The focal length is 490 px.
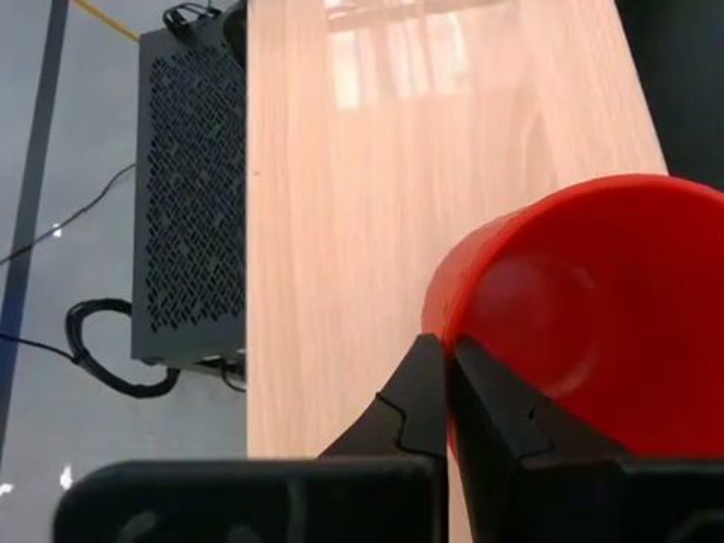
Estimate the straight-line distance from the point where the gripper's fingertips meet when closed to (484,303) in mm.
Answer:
61

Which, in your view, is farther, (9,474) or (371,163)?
(9,474)

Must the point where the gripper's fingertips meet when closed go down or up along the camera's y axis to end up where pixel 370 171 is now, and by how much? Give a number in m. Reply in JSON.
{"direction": "up", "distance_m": 0.068}

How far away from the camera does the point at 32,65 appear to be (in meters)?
1.792

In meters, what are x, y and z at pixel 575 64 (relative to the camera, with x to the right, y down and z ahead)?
(0.103, -0.100, 0.227)

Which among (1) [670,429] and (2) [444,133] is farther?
(2) [444,133]

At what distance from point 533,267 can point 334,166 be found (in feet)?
0.380

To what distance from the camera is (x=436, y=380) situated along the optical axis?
3.15 inches

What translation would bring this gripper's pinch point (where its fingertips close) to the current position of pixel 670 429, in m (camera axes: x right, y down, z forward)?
(0.065, 0.023, 0.018)

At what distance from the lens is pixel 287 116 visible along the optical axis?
0.825 ft

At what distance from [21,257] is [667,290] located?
179.9cm

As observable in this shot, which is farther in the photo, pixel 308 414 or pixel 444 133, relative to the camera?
pixel 444 133

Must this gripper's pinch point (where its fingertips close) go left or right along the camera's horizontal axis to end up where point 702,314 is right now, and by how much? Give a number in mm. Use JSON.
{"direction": "right", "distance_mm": 72}

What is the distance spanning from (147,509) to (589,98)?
241mm

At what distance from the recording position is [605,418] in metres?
0.144

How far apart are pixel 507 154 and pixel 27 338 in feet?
5.291

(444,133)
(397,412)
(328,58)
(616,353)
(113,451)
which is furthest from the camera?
(113,451)

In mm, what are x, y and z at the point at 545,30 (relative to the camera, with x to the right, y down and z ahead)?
(92, -120, 236)

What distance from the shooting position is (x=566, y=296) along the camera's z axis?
15.8 cm

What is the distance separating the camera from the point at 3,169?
1670 millimetres

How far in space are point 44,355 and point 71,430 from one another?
23.9cm

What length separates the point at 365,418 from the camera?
0.223 feet

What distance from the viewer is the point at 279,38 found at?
0.269 meters

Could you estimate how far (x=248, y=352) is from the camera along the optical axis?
8.45 inches

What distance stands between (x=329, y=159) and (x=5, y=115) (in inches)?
77.81

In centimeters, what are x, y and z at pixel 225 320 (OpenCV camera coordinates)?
(-18.5, 6.7, 68.3)

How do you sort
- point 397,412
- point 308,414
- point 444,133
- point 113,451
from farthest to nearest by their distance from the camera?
point 113,451 > point 444,133 > point 308,414 > point 397,412
